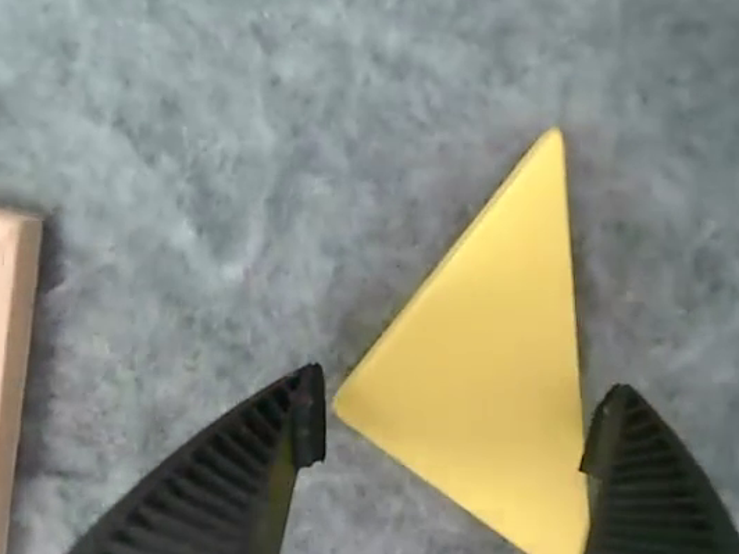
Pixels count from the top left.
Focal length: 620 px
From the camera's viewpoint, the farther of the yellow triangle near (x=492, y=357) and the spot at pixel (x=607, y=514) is the yellow triangle near (x=492, y=357).
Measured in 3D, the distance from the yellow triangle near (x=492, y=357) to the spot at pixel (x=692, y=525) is 4.7cm.
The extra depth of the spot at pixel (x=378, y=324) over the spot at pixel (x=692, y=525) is 4.4cm.
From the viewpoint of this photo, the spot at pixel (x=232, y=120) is 12.1cm away.
